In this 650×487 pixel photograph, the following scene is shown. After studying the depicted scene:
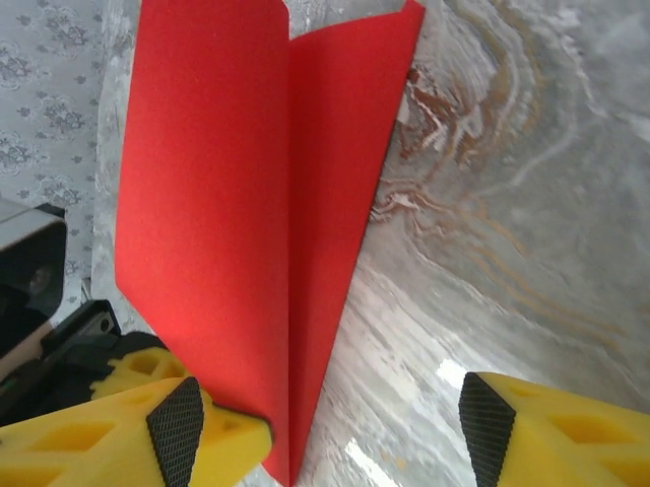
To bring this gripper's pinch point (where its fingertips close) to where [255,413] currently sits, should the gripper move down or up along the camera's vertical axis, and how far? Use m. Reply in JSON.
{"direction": "down", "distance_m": 0.028}

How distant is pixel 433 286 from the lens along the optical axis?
12.6 centimetres

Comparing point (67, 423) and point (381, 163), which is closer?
point (67, 423)

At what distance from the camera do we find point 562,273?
9.7 cm

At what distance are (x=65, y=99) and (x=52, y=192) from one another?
13.5cm

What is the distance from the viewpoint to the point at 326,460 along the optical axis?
0.551 ft

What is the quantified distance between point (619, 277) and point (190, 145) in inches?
4.28

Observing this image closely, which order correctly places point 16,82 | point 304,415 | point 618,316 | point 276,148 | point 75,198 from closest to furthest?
point 618,316 < point 276,148 < point 304,415 < point 16,82 < point 75,198

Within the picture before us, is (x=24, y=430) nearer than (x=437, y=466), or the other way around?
(x=24, y=430)

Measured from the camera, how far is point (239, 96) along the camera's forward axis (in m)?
0.10

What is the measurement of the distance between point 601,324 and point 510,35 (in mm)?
77

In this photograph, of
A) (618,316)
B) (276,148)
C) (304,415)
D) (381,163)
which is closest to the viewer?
(618,316)

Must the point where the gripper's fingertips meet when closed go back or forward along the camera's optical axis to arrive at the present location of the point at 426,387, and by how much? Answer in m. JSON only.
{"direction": "forward", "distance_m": 0.035}

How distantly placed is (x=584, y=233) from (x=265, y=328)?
95 millimetres

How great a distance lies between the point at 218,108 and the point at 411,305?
3.34 inches

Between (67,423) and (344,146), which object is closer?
(67,423)

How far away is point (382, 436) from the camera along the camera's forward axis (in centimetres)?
14.3

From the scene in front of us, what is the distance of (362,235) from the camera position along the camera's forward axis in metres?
0.15

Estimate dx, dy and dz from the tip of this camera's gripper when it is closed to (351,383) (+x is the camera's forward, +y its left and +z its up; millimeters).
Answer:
(62, -9, -19)

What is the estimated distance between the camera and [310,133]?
15.2cm

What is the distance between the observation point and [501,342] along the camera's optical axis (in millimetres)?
109

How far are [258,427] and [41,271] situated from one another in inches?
3.72

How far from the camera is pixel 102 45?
50.4 cm

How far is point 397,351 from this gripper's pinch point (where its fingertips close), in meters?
0.05

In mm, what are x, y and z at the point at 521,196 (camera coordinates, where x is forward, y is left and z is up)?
(104, -51, 13)

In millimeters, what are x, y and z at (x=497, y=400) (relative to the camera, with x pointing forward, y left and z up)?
(76, -33, -30)

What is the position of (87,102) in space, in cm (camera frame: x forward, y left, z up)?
(57.8, 35.1, 20.8)
